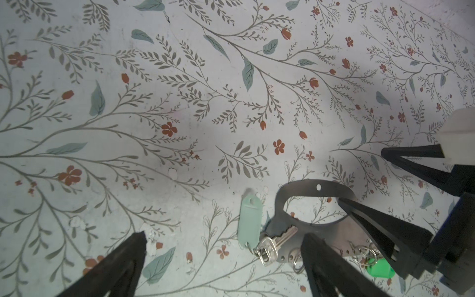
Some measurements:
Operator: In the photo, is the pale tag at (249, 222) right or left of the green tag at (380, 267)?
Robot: left
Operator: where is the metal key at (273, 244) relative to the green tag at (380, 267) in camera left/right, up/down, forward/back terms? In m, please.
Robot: left 0.141 meters, then up 0.040 meters, then back 0.026 meters
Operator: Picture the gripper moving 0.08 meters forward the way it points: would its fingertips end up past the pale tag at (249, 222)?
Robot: yep
